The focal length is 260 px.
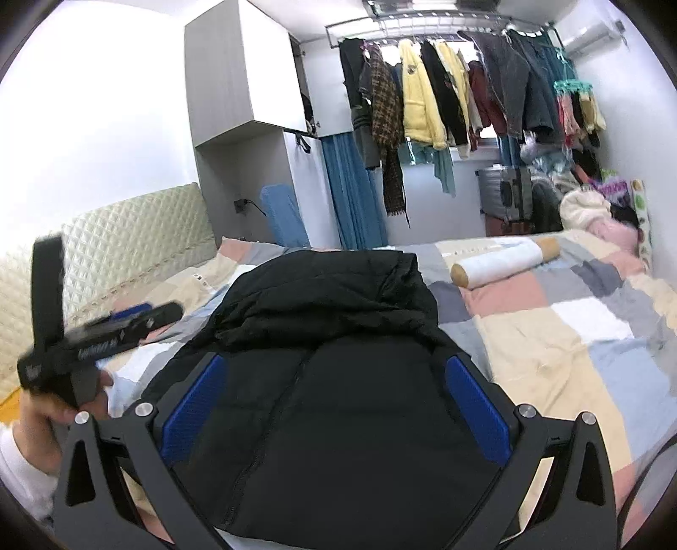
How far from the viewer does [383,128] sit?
1.147 metres

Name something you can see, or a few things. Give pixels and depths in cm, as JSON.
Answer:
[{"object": "blue curtain", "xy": [351, 199], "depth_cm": 229.6}, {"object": "white roll", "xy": [504, 262], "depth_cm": 58.2}, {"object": "quilted headboard", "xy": [127, 241], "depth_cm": 87.7}, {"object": "white cabinet", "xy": [241, 72], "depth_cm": 104.1}, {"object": "thick bunched ridge", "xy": [334, 292], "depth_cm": 44.0}]

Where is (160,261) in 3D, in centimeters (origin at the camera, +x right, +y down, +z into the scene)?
(-85.0, -8.3, 105.7)

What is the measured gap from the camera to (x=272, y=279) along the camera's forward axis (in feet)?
1.609

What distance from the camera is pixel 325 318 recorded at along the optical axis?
44.6 cm

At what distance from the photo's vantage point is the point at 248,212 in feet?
5.833

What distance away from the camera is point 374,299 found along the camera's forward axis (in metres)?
0.447

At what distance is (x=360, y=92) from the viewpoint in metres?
1.288

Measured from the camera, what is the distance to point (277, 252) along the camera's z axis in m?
1.244

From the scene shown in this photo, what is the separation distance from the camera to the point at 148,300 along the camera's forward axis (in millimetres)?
802

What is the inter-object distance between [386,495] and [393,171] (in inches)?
62.82

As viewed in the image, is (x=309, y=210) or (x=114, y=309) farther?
(x=309, y=210)

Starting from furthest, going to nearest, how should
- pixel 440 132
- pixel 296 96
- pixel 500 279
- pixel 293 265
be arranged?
pixel 296 96
pixel 440 132
pixel 500 279
pixel 293 265

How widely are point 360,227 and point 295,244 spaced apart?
1.039m

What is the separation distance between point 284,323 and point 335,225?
2.031 meters

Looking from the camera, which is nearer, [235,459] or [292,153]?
[235,459]

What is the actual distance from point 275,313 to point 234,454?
267mm

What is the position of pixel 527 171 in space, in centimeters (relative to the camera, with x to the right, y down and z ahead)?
(140.7, -79.0, 140.6)
